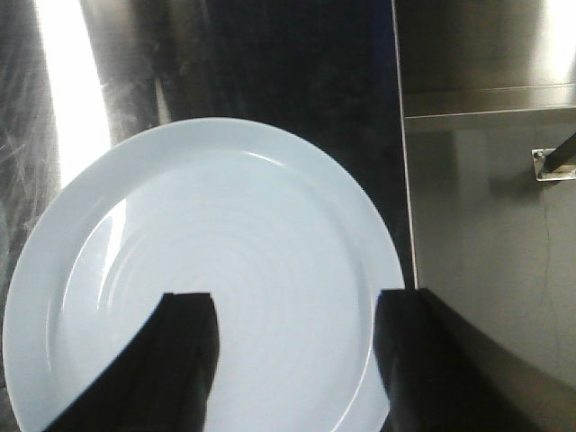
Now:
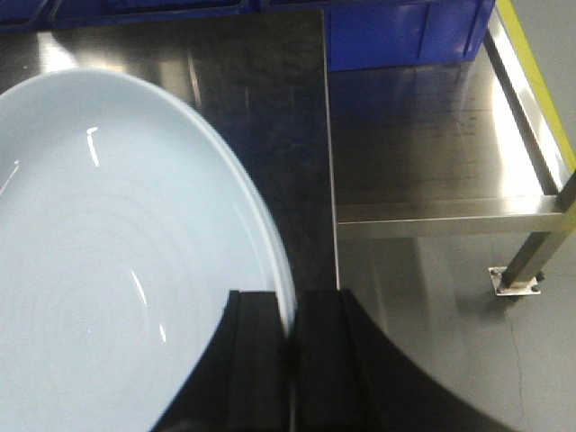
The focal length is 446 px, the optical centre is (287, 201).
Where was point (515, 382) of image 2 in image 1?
[542, 265]
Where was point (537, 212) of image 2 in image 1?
out of view
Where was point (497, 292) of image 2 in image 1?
[538, 177]
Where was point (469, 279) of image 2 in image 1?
[505, 159]
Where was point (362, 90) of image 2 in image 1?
out of view
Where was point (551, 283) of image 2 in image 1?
out of view
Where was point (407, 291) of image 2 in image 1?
[437, 173]
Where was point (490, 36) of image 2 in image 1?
out of view
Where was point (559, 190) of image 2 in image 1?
out of view
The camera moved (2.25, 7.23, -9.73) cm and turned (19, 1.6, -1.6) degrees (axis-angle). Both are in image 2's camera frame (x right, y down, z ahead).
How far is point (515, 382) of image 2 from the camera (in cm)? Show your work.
In image 1: (542, 265)
Lens distortion: small
With the camera's turn undone = (542, 265) rotated by (-19, -1.6, 1.6) degrees = (549, 435)
Parallax in y = 435 - 382 = 53 px
Pixels from centre = 435 - 201 = 234 px
Depth = (focal length · move down - pixels from centre · move ahead) / parallax = (446 · 7.23 - 234 · (-9.73)) / 53 = (3224.58 - (-2276.82)) / 53 = 5501.4 / 53 = 103.8 cm
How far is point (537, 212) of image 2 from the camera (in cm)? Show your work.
In image 1: out of view, so can't triangulate
Estimated depth ≈ 76.5 cm
